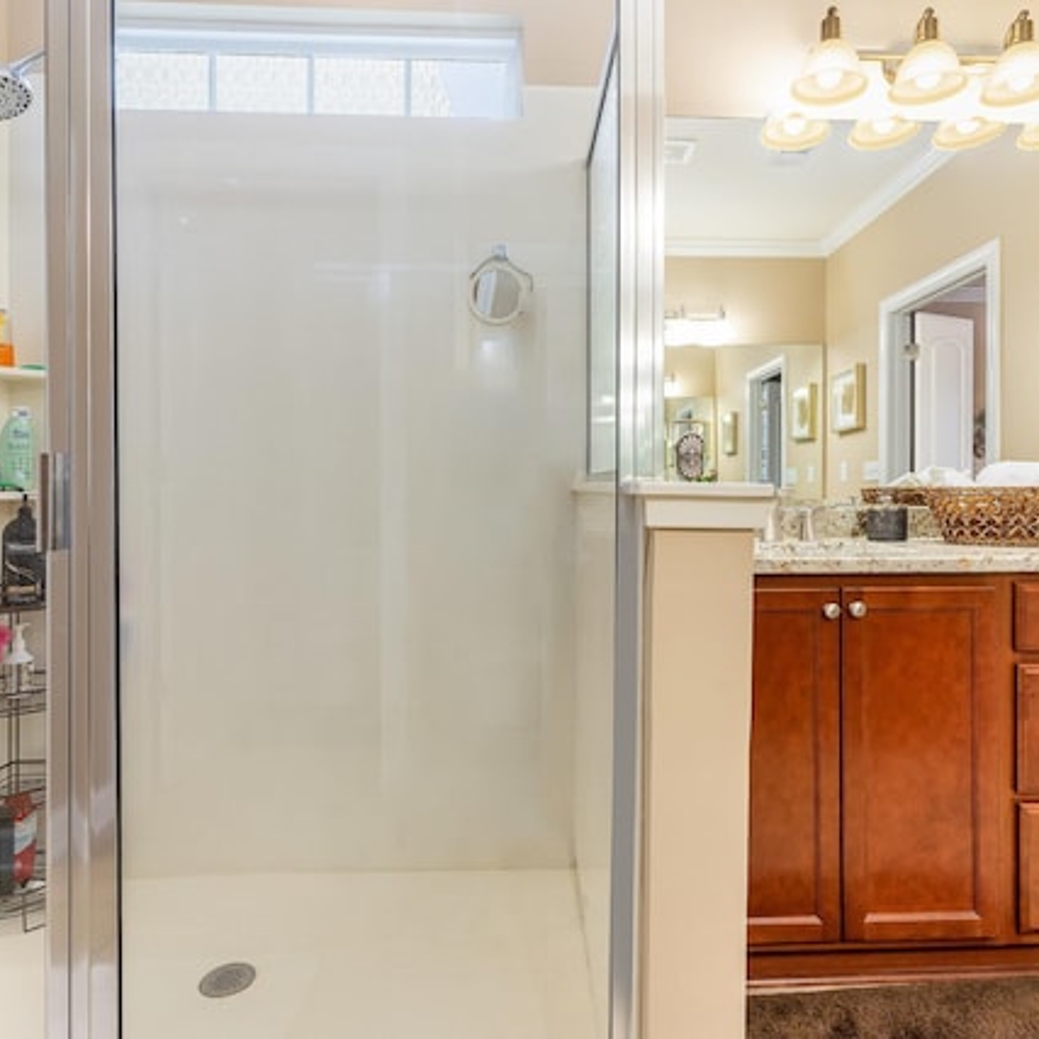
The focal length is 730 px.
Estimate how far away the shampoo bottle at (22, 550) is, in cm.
145.2
